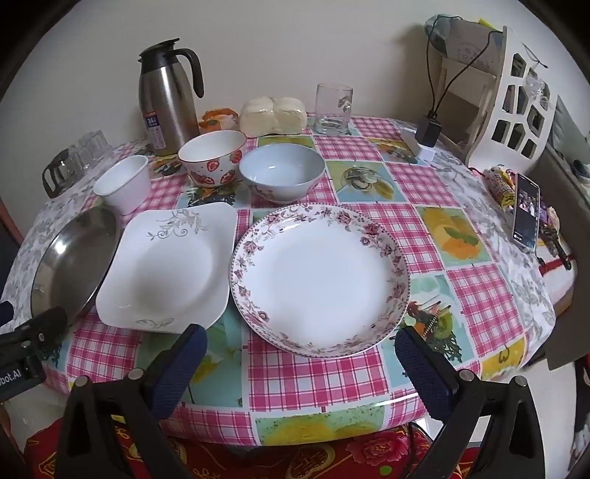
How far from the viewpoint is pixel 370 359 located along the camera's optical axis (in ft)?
0.617

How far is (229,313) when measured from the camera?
21.4 centimetres

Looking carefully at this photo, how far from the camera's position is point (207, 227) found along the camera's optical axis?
10.24 inches

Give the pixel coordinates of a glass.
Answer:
(332, 109)

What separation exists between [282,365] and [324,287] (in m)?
0.090

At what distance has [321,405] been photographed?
0.533ft

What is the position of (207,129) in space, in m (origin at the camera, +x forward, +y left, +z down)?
(0.414, 0.204, -0.289)

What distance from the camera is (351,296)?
0.225 m

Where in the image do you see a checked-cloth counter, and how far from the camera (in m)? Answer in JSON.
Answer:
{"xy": [302, 372], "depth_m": 0.181}

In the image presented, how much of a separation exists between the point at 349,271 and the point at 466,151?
58.5 centimetres

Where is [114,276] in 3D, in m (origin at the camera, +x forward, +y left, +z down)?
(0.205, 0.222, 0.020)

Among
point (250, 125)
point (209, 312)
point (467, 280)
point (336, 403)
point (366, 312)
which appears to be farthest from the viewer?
point (250, 125)

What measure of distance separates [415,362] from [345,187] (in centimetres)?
30.0

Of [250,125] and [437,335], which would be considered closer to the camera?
[437,335]

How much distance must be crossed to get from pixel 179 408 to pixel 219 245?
178 millimetres

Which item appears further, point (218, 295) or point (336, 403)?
point (218, 295)

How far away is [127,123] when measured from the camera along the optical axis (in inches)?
18.14

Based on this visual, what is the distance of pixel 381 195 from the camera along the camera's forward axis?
0.329 m

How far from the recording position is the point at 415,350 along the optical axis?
8.1cm
